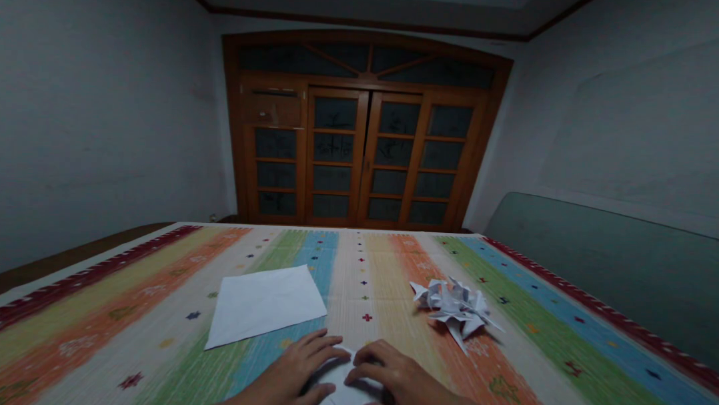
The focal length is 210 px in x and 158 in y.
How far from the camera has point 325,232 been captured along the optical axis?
0.883 meters

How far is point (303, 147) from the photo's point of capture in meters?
2.105

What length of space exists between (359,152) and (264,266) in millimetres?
1841

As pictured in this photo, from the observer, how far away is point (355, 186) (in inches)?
92.78

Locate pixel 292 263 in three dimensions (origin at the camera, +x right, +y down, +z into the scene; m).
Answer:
(-0.202, 0.242, 0.642)

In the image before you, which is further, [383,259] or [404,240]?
[404,240]

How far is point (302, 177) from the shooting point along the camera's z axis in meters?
2.262

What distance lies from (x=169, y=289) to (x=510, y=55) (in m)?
2.760

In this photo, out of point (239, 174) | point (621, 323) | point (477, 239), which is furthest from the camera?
point (239, 174)

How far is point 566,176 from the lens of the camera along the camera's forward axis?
4.670ft

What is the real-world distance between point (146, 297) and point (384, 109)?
7.197 ft

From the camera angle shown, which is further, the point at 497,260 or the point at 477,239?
the point at 477,239

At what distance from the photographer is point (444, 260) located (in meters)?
0.717

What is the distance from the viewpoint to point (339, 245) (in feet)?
2.524

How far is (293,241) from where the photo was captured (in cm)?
78.0

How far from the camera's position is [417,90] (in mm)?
1838

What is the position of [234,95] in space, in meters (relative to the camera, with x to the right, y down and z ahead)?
(-1.138, -1.291, 1.843)

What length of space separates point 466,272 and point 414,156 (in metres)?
1.789

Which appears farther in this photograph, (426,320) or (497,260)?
(497,260)

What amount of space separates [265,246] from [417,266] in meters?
0.518

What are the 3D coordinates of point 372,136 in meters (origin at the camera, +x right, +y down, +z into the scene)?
(0.130, -0.898, 2.075)

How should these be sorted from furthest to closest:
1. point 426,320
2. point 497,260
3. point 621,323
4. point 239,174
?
point 239,174
point 497,260
point 621,323
point 426,320

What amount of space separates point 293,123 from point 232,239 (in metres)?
1.671
